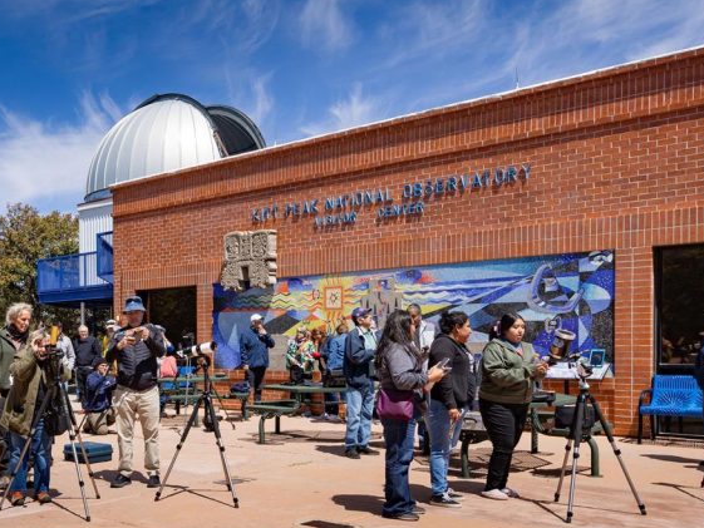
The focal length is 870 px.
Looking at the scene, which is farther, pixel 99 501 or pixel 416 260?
pixel 416 260

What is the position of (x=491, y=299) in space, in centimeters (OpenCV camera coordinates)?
(222, 56, 1379)

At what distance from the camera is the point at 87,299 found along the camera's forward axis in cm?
2654

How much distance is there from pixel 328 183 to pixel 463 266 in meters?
3.55

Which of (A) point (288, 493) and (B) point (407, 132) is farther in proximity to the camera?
(B) point (407, 132)

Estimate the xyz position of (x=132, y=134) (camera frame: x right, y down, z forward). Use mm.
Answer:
(-8400, -4943, 33064)

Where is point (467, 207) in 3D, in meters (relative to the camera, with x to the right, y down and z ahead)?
(1.90, -0.93, 14.28)

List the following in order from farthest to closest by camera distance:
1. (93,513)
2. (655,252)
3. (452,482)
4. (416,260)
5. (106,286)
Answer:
1. (106,286)
2. (416,260)
3. (655,252)
4. (452,482)
5. (93,513)

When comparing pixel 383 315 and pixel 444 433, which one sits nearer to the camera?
pixel 444 433

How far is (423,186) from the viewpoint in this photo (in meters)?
14.9

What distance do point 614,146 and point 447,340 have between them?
20.1ft

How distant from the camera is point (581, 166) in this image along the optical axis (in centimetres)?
1297

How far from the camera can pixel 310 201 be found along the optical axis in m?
16.7

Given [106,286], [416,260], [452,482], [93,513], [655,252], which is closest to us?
[93,513]

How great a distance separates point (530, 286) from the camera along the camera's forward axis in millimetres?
13336

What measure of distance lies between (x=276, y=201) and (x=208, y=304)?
2.88m

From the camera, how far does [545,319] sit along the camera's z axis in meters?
13.1

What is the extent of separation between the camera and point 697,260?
12.1m

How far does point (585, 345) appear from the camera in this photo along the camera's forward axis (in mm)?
12669

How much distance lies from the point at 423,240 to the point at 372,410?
4357mm

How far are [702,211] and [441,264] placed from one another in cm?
431

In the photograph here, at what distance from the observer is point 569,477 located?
29.6 feet

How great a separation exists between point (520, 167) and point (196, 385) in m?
7.25
